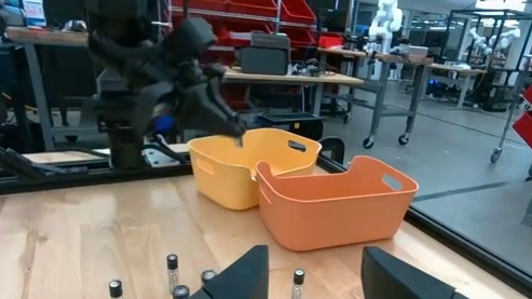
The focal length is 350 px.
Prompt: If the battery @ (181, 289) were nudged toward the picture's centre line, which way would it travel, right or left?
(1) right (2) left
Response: 1

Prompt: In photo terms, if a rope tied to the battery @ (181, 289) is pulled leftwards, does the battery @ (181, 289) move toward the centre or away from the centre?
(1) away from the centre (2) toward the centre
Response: 1

